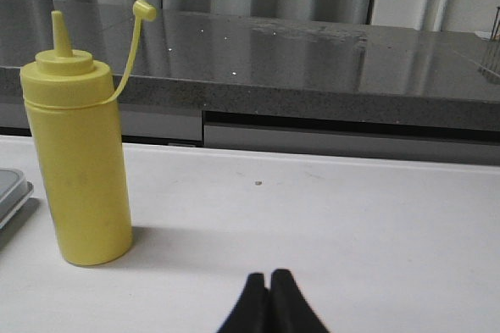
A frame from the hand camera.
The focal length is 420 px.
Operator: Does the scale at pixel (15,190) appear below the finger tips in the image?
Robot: No.
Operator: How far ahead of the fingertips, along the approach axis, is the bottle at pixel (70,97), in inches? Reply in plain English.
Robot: Measured along the approach axis, the fingertips are short of the bottle at pixel (70,97) by 7.7 in.
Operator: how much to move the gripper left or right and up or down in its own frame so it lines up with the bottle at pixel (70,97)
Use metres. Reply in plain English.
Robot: To line the gripper up with the bottle at pixel (70,97) in its own frame, it should move 0.141 m to the left and 0.029 m up.
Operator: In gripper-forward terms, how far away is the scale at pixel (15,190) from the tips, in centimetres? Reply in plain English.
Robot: The remaining forward travel before the fingers are even with the scale at pixel (15,190) is 27.3 cm.
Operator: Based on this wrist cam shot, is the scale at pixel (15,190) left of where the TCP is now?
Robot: yes
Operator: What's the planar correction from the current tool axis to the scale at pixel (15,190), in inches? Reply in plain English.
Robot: To line the gripper up with the scale at pixel (15,190) in its own frame, it should move 9.6 in to the left and 2.7 in down.
